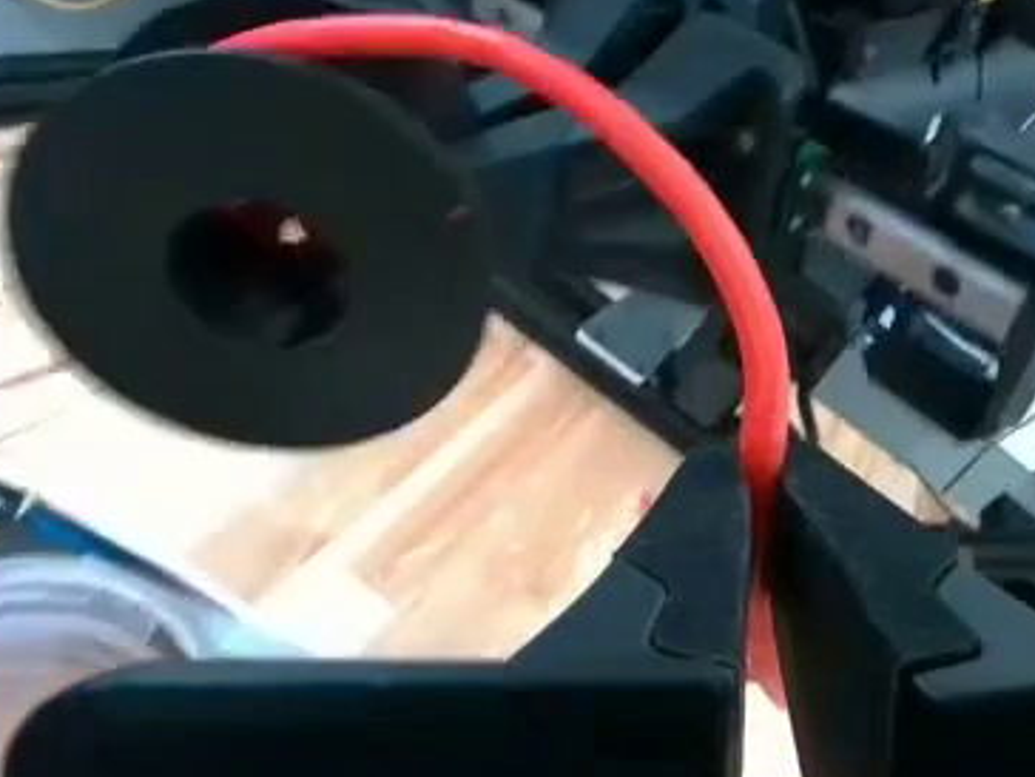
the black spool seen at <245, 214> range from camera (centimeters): 12.9
